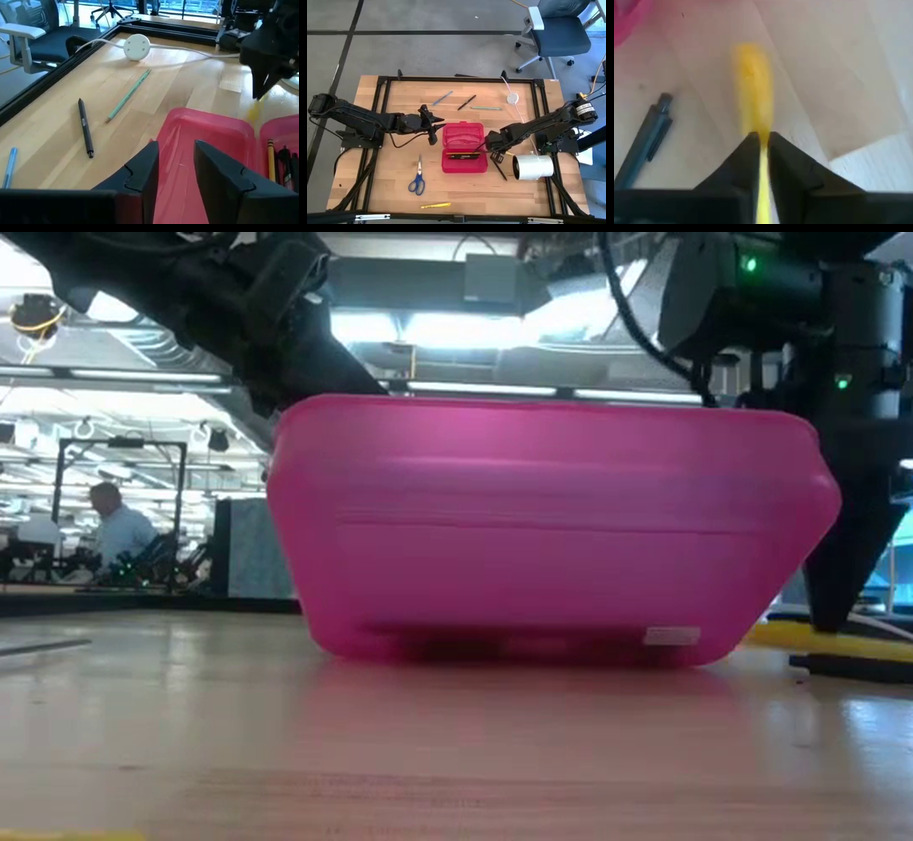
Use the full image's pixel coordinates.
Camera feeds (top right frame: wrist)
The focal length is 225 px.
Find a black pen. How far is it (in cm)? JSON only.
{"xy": [646, 146], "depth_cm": 12.3}
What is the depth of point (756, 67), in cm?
11.5
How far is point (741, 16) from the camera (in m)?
0.110
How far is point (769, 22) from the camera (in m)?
0.110
